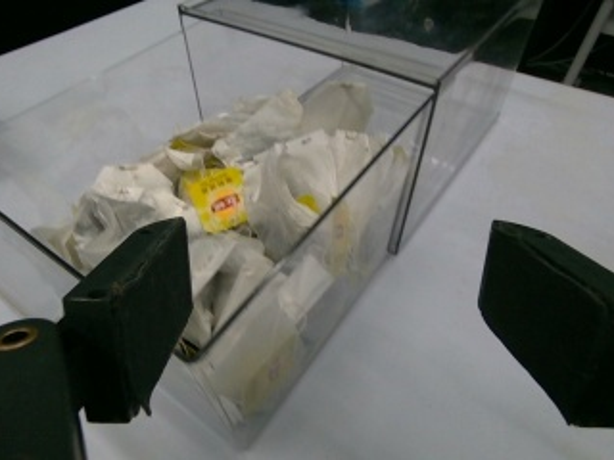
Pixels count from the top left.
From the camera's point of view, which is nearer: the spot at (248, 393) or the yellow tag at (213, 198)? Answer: spot at (248, 393)
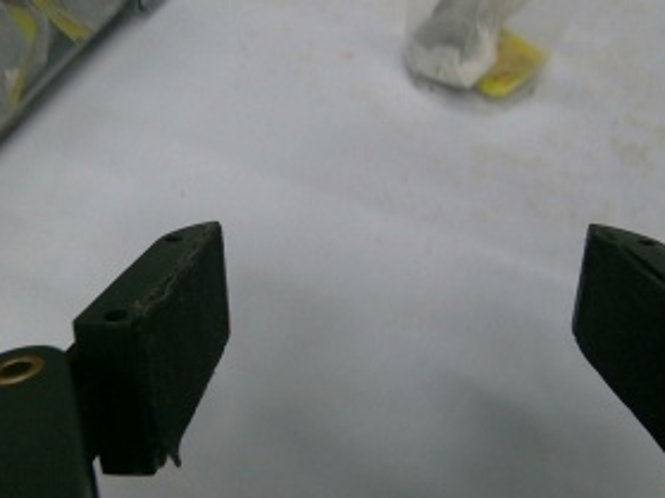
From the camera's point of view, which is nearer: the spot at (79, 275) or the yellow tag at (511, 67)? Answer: spot at (79, 275)
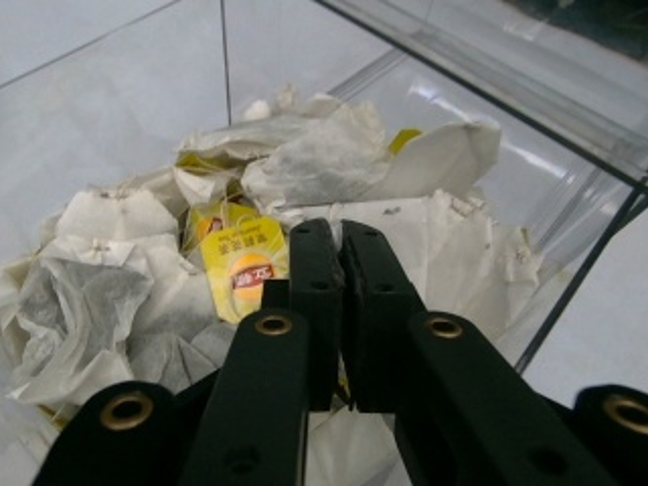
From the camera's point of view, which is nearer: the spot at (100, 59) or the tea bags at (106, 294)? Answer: tea bags at (106, 294)
